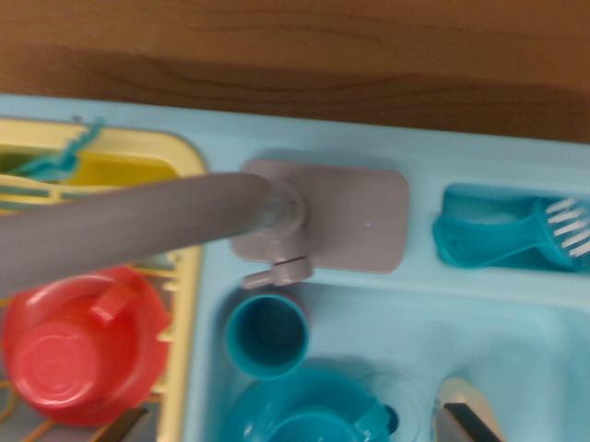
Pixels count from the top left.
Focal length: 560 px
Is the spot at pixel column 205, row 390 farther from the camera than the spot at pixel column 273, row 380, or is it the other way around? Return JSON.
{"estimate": "spot at pixel column 273, row 380"}
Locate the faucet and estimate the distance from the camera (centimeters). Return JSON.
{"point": [184, 221], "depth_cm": 13.3}
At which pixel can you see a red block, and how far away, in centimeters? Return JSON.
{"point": null, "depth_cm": null}
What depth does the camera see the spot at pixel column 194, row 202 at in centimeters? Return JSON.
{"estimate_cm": 13.5}
